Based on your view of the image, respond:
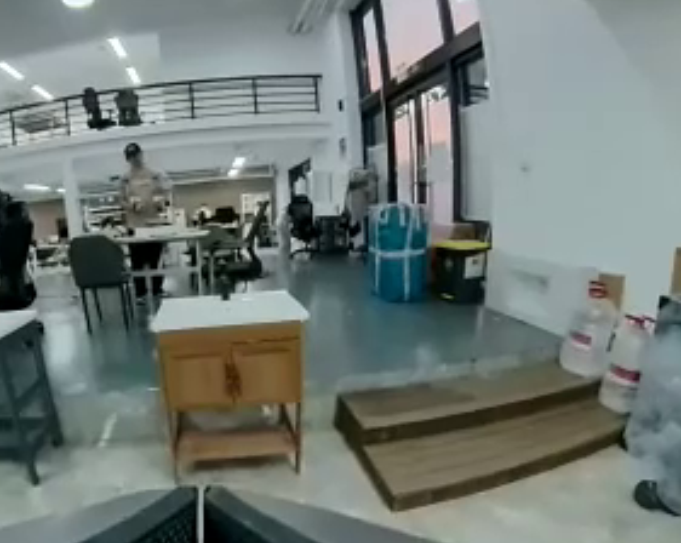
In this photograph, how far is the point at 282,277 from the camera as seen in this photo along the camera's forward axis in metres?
4.596

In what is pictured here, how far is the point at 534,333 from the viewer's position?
272.9 centimetres

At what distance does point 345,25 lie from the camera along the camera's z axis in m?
6.421

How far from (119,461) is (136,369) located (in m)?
0.574

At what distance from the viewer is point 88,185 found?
6.110 meters

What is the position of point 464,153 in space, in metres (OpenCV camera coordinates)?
(1.439, -1.328, 4.353)

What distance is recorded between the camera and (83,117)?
6015mm

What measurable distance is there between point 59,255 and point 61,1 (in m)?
4.842

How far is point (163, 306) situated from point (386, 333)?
1.644 meters

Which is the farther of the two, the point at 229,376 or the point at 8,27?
the point at 8,27

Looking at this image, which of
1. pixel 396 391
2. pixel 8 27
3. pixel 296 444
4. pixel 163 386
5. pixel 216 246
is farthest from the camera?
pixel 8 27

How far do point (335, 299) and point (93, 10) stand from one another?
648.1 cm

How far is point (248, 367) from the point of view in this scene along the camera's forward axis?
135.7 centimetres

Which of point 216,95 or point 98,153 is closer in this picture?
point 98,153

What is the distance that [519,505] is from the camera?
140.3 centimetres

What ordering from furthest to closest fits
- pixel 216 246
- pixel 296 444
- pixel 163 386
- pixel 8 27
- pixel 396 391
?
1. pixel 8 27
2. pixel 216 246
3. pixel 396 391
4. pixel 296 444
5. pixel 163 386

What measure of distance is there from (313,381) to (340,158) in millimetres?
5729

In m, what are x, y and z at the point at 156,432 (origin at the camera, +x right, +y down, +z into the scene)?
(-0.915, 0.843, 1.617)

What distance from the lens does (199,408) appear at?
1.324 m

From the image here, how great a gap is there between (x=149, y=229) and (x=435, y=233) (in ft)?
9.149

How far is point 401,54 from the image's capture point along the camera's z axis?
5292 mm

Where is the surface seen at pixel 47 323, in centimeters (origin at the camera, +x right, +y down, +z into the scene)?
(-258.4, 42.6, 256.1)
